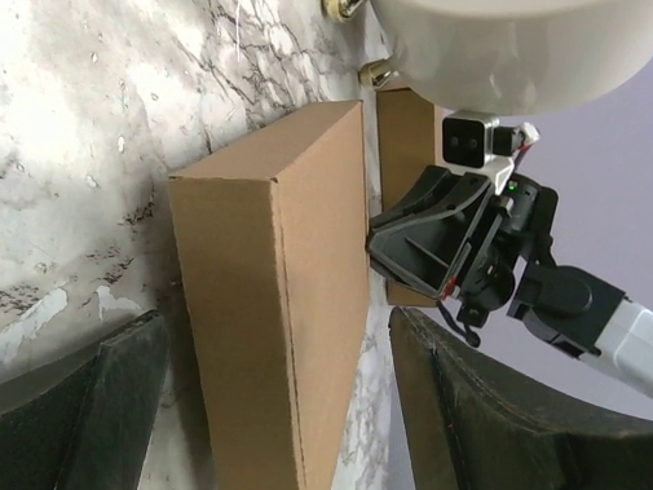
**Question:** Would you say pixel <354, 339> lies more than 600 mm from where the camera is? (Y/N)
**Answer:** N

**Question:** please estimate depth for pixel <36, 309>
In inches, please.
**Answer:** 4.5

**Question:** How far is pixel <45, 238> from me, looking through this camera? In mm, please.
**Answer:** 115

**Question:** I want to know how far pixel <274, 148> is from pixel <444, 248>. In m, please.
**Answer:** 0.230

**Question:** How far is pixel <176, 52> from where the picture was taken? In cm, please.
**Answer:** 16.9

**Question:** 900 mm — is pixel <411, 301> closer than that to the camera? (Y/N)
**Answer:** Y

